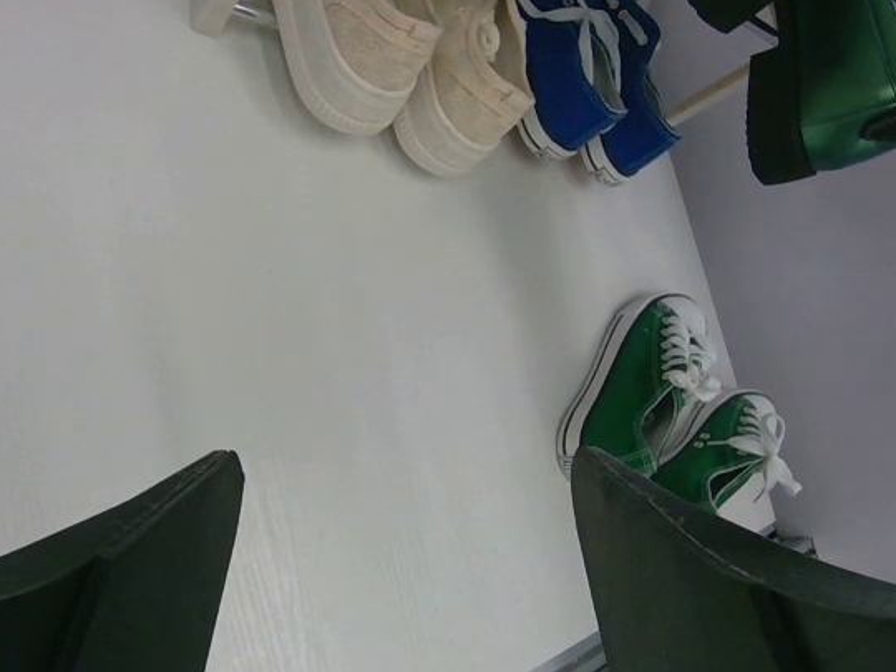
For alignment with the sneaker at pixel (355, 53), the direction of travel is left.
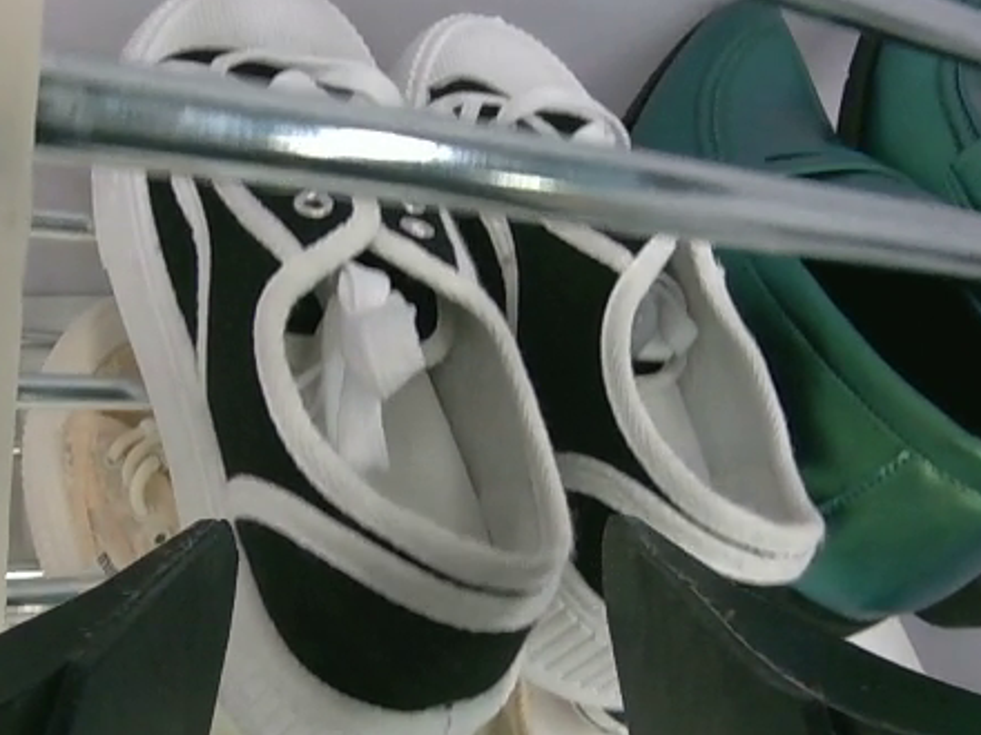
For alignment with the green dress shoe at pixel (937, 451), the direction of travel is right.
